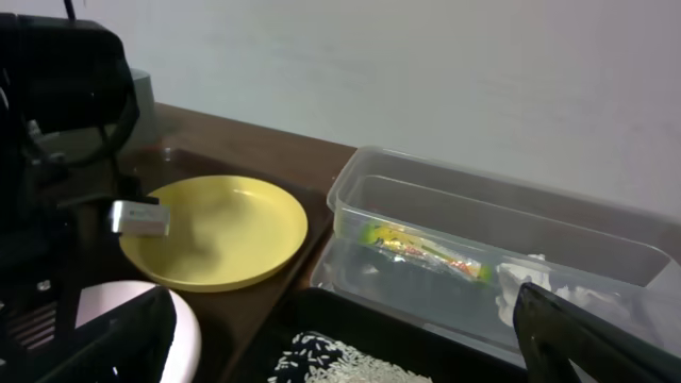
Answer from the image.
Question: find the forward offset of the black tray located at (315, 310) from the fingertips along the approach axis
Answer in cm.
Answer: 14.6

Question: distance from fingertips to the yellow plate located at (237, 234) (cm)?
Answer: 29.8

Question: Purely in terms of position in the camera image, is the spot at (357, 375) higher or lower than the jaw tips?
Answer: lower

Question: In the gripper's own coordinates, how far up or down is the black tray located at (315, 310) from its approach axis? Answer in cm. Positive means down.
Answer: 13.7

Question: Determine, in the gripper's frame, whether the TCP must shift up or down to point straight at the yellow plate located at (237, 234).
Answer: down

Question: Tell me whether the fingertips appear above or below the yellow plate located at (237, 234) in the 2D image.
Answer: below

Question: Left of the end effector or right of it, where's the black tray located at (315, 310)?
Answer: left

